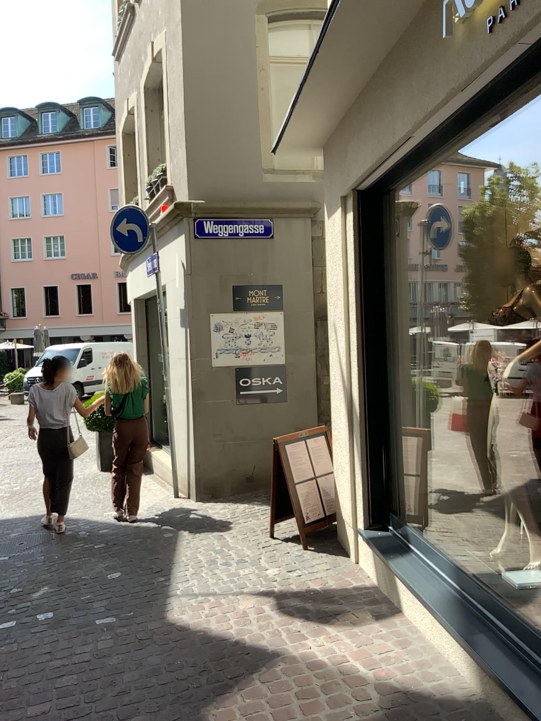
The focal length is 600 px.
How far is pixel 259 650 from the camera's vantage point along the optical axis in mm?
2938

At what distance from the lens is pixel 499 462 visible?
3.32 m

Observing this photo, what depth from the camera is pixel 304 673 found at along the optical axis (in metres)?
2.70

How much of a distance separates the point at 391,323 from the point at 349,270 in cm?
45

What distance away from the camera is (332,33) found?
111 inches

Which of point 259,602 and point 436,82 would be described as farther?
point 259,602

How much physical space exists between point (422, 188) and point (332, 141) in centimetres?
91

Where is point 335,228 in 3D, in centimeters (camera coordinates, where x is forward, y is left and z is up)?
(422, -45, 91)

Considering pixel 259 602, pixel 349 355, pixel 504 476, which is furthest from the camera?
pixel 349 355

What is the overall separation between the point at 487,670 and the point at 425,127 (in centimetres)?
232

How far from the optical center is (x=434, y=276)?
3912mm

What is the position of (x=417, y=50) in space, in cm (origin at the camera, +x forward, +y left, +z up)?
(266, -64, 136)

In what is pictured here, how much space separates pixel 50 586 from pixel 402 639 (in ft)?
8.06

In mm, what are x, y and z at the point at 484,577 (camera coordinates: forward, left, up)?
(2836, -1004, -1032)

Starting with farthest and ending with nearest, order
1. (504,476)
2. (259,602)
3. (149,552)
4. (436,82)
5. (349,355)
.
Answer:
(149,552) > (349,355) > (259,602) > (504,476) > (436,82)

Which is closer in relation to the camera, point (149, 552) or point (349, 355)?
point (349, 355)

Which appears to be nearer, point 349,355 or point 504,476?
point 504,476

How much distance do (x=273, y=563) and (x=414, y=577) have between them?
4.17ft

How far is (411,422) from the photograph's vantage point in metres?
3.95

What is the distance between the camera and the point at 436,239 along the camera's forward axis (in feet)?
12.8

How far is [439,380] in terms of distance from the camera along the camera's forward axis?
12.9 ft

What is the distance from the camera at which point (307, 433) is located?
4.85 metres

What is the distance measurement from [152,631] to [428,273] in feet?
8.89
